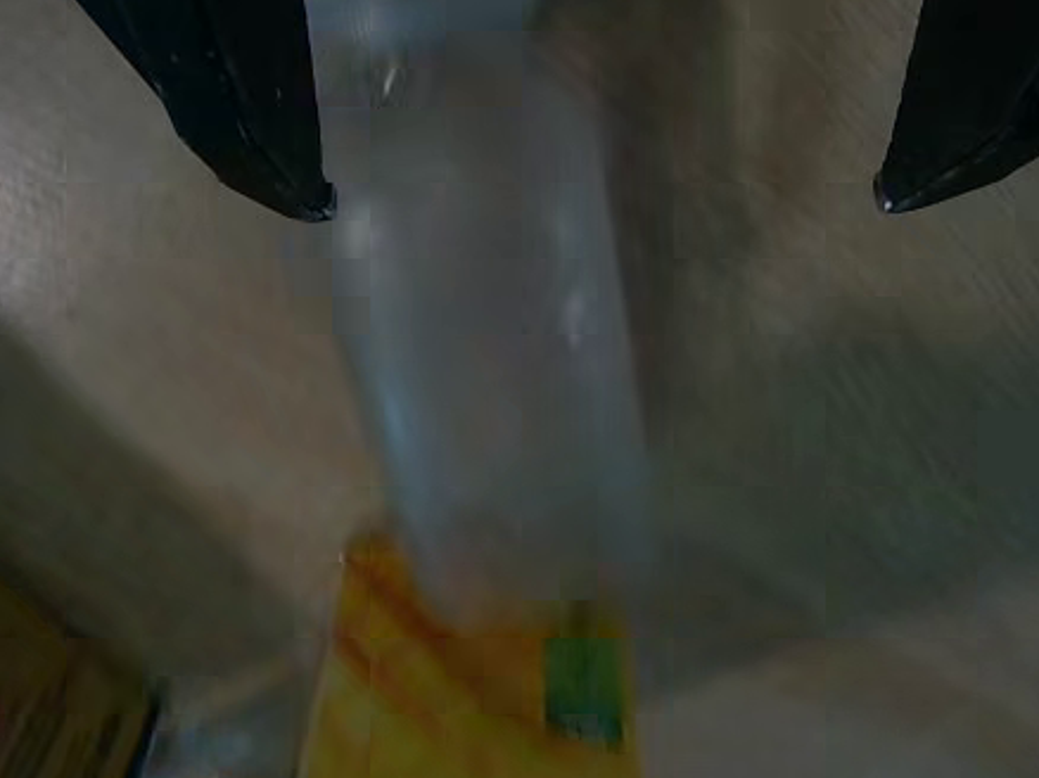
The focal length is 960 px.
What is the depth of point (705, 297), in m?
0.197
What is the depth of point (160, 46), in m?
0.077
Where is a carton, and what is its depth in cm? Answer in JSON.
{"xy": [466, 734], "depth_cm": 17.7}
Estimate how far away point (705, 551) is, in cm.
23.1
